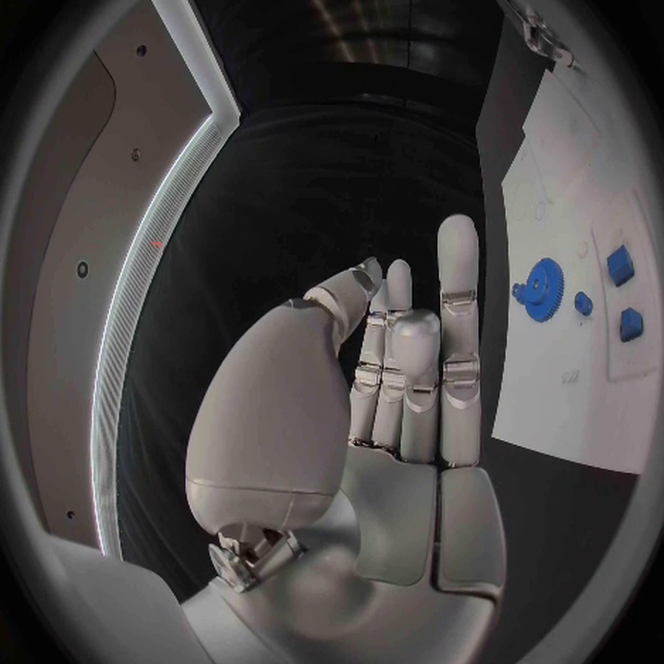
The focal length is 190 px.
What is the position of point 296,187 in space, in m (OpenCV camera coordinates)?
(-0.157, -0.509, 0.755)

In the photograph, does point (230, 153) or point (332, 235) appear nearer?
point (332, 235)

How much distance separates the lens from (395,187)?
2.036ft

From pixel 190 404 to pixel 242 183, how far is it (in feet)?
3.11

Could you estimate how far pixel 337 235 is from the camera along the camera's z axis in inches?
25.19

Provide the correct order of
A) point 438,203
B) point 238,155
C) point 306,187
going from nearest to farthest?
point 438,203
point 306,187
point 238,155

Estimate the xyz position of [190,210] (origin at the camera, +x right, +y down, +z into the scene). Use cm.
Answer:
(-99.9, -68.9, 104.8)

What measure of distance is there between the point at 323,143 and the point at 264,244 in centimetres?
52.0

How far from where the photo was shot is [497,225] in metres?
0.27

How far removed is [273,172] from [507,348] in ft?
3.52

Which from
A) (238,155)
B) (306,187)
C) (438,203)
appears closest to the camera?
(438,203)

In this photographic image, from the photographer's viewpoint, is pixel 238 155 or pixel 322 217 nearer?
pixel 322 217

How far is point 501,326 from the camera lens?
0.779ft

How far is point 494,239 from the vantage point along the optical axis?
27.9 cm

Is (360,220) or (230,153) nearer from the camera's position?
(360,220)

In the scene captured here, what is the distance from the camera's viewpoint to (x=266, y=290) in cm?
67.4

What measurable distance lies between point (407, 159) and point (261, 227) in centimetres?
65.5

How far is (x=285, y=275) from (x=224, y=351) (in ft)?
1.08

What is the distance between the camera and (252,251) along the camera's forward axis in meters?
0.74

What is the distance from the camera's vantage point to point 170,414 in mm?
702

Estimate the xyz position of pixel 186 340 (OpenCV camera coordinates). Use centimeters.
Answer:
(-68.2, 3.0, 75.5)

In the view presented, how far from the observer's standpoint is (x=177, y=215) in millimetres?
1093

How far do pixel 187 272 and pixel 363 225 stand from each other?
92.8 cm
